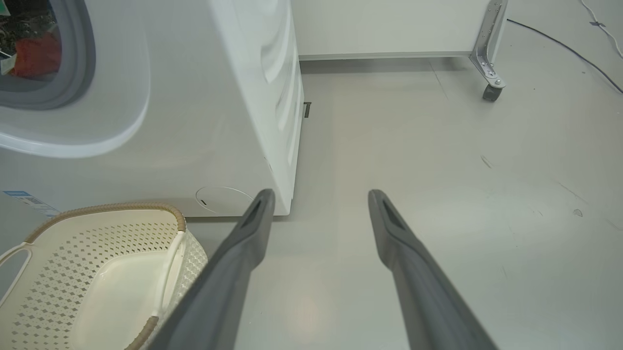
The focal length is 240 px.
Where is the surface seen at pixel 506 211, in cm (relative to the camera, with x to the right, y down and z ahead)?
(40.1, 7.8, 47.5)

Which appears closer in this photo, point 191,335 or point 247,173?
point 191,335

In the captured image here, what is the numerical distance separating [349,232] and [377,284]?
4.13 inches

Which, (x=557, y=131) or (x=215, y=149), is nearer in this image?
(x=215, y=149)

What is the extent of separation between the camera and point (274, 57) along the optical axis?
1.232 feet

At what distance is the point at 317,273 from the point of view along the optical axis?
1.393ft

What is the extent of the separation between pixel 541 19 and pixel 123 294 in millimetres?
1760

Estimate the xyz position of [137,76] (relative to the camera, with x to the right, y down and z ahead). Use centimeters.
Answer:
(-18.8, -10.6, 25.7)

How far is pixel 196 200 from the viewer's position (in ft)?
1.402

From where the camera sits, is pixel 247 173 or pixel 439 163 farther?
pixel 439 163

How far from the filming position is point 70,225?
38.8 cm

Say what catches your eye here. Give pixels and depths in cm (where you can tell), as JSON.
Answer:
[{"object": "grey rubber ring", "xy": [80, 59]}, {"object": "washing machine", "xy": [195, 122], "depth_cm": 28.6}]

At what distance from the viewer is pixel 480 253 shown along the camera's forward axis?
1.410 ft

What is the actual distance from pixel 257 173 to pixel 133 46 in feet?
0.673

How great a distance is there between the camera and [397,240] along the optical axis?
8.0 centimetres

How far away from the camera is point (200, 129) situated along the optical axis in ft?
0.971

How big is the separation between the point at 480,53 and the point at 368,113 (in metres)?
0.424

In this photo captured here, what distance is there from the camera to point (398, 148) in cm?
60.2
